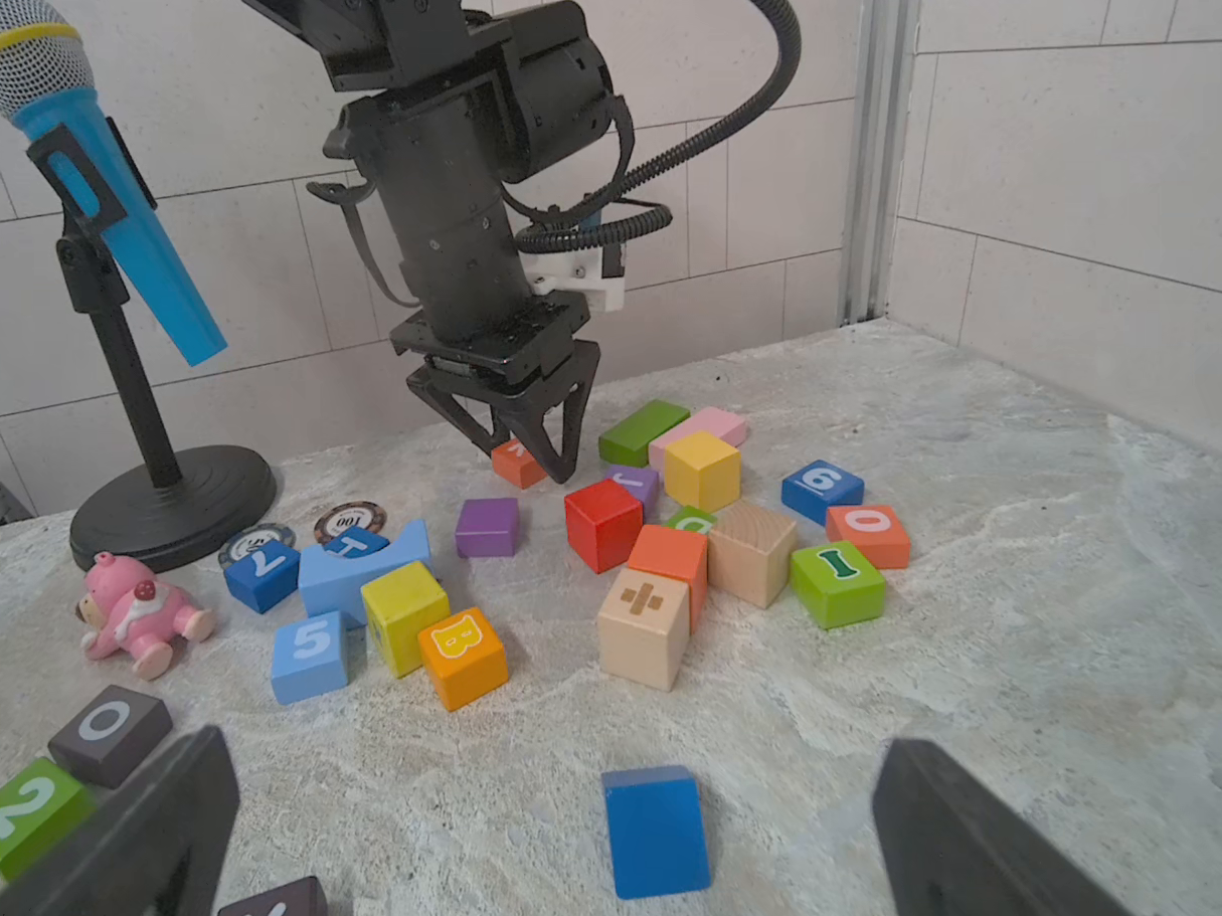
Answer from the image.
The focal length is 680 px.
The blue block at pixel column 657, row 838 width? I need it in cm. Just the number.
3.1
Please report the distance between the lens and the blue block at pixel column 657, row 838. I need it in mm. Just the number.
219
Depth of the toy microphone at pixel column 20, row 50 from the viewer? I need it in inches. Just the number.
12.3
